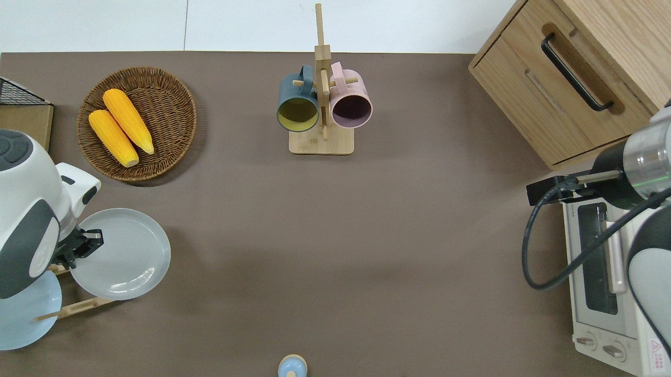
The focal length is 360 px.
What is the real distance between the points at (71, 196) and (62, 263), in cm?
18.5
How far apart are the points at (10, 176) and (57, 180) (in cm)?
7.0
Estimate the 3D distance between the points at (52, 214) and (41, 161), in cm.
6.1
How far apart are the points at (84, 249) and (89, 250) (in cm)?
2.1
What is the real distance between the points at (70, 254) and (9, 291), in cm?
24.0
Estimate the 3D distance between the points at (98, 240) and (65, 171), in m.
0.136
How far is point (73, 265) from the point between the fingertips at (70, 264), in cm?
2.0
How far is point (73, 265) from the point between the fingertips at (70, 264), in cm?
2.2
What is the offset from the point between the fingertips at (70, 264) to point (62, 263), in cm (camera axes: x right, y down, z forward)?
1.6, -1.0, -4.0
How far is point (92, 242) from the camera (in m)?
0.615
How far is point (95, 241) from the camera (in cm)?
61.2
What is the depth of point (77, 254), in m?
0.626
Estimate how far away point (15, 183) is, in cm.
37.8
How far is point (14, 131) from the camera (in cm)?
40.0
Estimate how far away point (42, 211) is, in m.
0.405
